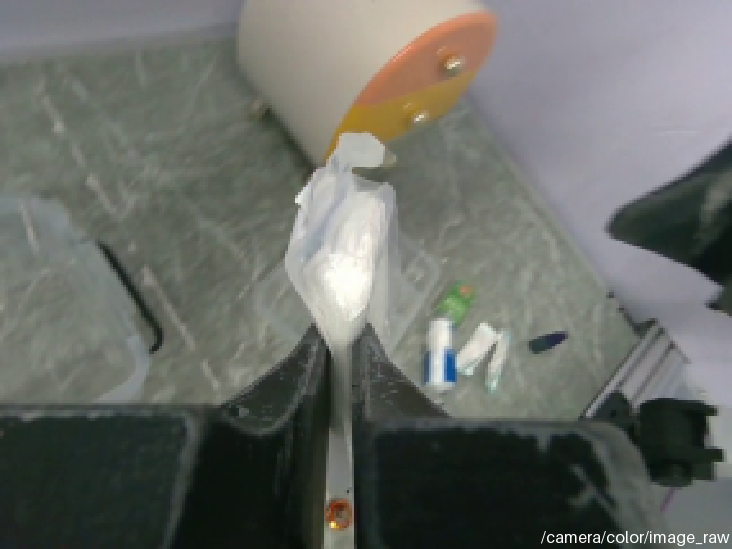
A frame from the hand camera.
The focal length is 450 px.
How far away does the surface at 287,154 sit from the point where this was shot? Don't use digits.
fifty-eight centimetres
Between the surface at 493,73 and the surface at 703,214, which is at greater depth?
the surface at 493,73
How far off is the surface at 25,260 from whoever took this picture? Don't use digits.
forty centimetres
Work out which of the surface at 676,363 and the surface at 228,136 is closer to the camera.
the surface at 228,136
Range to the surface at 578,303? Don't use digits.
seventy centimetres
